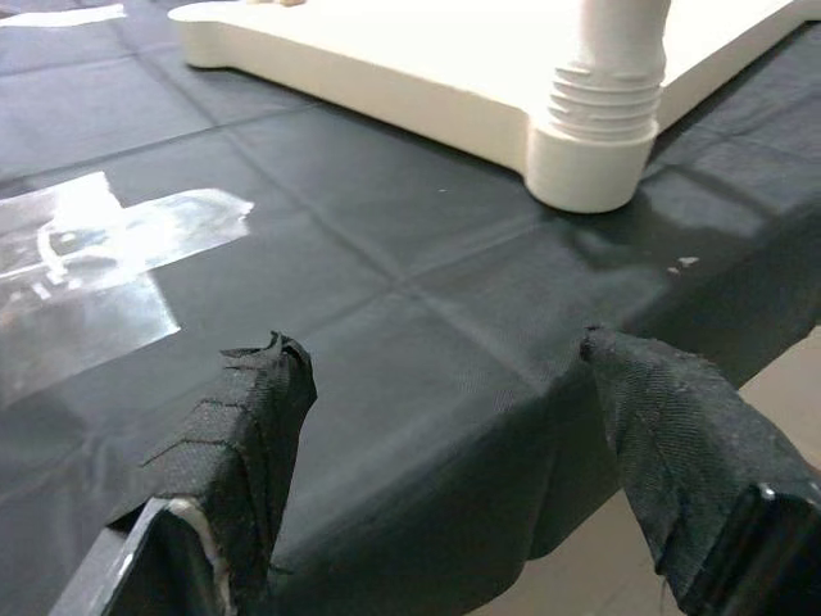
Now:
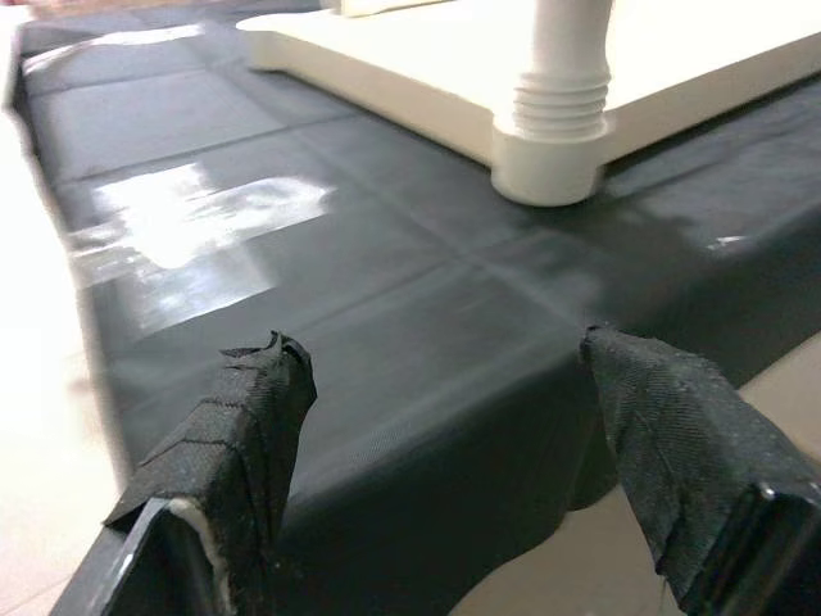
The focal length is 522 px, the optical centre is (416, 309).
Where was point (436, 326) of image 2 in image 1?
[367, 375]
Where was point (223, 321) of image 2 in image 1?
[118, 375]
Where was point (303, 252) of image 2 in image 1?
[219, 282]
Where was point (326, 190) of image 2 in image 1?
[256, 205]
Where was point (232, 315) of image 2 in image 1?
[130, 366]
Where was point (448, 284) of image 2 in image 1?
[382, 320]
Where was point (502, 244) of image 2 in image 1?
[444, 268]
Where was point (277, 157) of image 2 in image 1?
[199, 164]
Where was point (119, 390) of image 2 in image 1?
out of view
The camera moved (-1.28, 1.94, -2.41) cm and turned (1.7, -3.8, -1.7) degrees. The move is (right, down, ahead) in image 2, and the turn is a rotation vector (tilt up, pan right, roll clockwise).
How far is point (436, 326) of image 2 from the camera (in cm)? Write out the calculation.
Match in image 1: (367, 375)
Lens distortion: small
Without the rotation = (367, 375) rotated by (-1.7, 3.8, 1.7) degrees = (399, 390)
Shift in y = 390 - 326 = 64 px
Pixels from centre = 390 - 309 = 81 px
Depth = (focal length * move down - pixels from centre * move ahead) / shift = (522 * 1.94 - 81 * (-2.41)) / 64 = (1012.68 - (-195.21)) / 64 = 1207.89 / 64 = 18.9 cm
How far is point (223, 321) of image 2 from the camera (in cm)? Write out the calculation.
Match in image 1: (118, 375)
Lens distortion: small
Without the rotation = (118, 375) rotated by (-1.7, 3.8, 1.7) degrees = (159, 380)
Shift in x = 159 - 223 = -64 px
Pixels from centre = 159 - 416 = -257 px
Depth = (focal length * move right - pixels from centre * move ahead) / shift = (522 * (-1.28) - (-257) * (-2.41)) / (-64) = (-668.16 - 619.37) / (-64) = -1287.53 / (-64) = 20.1 cm
